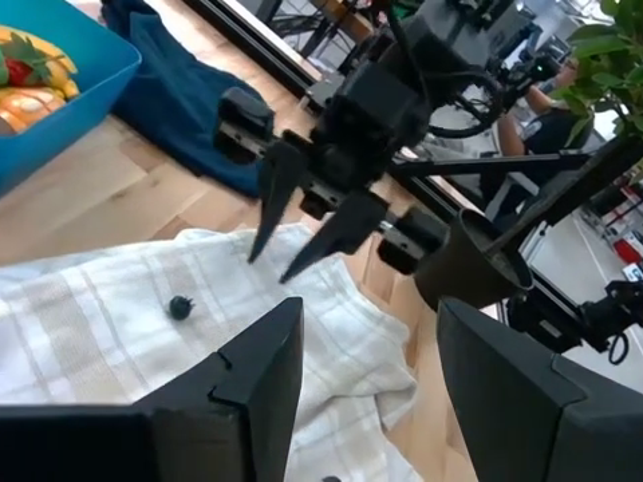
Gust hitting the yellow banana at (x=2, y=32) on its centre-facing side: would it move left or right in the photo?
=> left
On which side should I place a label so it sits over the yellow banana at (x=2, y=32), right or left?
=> left
